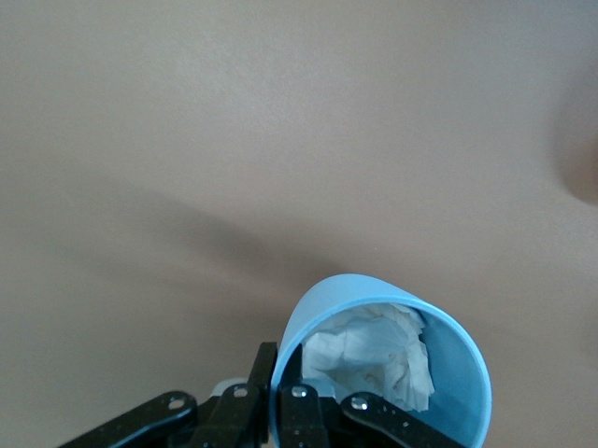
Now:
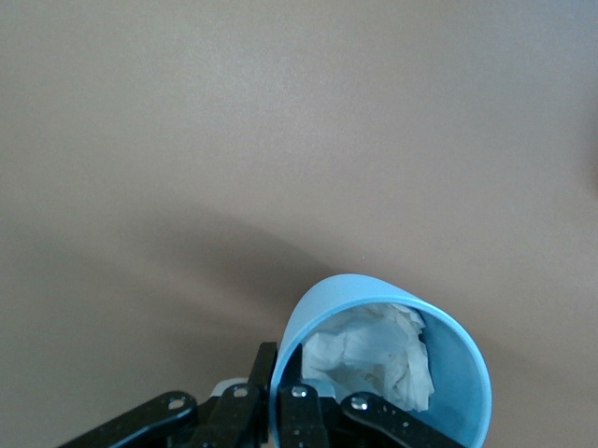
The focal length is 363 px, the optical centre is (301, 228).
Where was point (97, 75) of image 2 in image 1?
[160, 121]
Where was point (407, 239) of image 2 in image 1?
[409, 231]
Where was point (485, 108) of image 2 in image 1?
[465, 124]
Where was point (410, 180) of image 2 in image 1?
[409, 185]
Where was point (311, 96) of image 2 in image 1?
[327, 125]
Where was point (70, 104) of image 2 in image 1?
[141, 145]
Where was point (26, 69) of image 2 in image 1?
[107, 122]
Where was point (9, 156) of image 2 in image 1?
[98, 189]
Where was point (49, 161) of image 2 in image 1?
[128, 191]
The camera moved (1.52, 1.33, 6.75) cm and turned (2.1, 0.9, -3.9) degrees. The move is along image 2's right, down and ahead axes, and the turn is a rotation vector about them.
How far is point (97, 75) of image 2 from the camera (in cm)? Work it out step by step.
Same point in image 1: (160, 121)
Lens distortion: small
With the camera's turn undone = (160, 121) rotated by (-2.1, -0.9, 3.9) degrees = (162, 125)
Parallax in x = 162 - 97 = 65 px
Pixels from centre = 162 - 301 = -139 px
Depth = (focal length × move right - pixels from centre × move ahead) / parallax = (363 × 1.52 - (-139) × 6.75) / 65 = (551.76 - (-938.25)) / 65 = 1490.01 / 65 = 22.9 cm
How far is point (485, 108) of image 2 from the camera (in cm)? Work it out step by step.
Same point in image 1: (465, 124)
Lens distortion: small
With the camera's turn undone = (465, 124) rotated by (-2.1, -0.9, 3.9) degrees = (463, 150)
Parallax in y = 150 - 108 = 42 px
Pixels from centre = 150 - 228 = -78 px
Depth = (focal length × move down - pixels from centre × move ahead) / parallax = (363 × 1.33 - (-78) × 6.75) / 42 = (482.79 - (-526.5)) / 42 = 1009.29 / 42 = 24.0 cm
